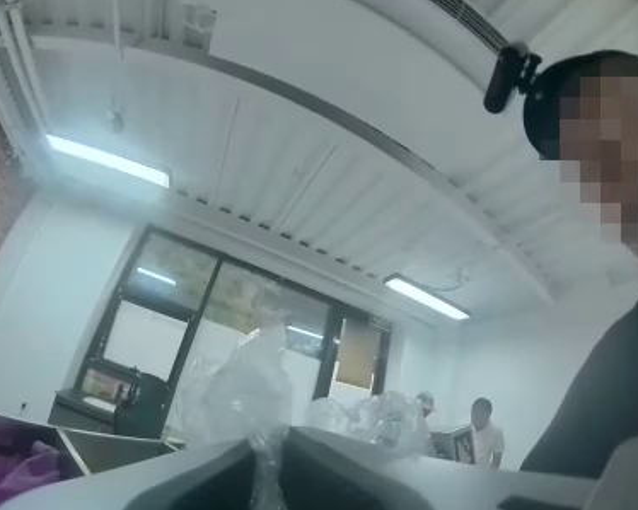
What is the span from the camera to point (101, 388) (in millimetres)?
1595

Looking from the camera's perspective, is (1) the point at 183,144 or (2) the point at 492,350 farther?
(2) the point at 492,350

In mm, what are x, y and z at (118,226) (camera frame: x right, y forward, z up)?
(-1912, 2058, 364)

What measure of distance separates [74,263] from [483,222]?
3.442m

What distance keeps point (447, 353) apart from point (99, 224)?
4455 mm

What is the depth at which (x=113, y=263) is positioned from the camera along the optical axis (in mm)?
1888

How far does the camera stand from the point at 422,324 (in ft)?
11.489

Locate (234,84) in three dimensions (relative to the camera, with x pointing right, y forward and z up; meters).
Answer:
(-0.427, 1.309, 0.979)

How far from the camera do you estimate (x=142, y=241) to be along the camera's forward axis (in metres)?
2.372

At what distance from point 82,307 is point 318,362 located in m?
2.501

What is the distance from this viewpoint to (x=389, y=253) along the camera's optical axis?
2717 mm

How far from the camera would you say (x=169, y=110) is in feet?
5.244

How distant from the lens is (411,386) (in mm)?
2995

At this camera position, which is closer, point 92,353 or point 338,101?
point 338,101

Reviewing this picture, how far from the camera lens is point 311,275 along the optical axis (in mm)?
2986

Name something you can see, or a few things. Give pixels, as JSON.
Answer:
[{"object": "bag", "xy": [261, 420]}]

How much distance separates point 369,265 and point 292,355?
52.90 inches

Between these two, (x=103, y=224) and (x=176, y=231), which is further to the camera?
(x=176, y=231)
